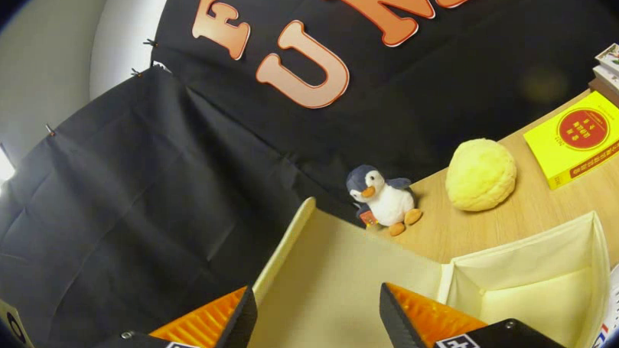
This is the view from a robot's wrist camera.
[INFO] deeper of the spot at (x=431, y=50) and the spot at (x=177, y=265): the spot at (x=177, y=265)
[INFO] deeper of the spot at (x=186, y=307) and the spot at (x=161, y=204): the spot at (x=161, y=204)
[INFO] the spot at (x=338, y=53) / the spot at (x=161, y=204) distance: 817 mm
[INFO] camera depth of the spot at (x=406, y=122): 735 mm
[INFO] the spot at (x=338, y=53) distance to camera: 668 mm
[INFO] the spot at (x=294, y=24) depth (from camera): 643 mm
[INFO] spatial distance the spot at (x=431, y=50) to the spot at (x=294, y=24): 411 mm
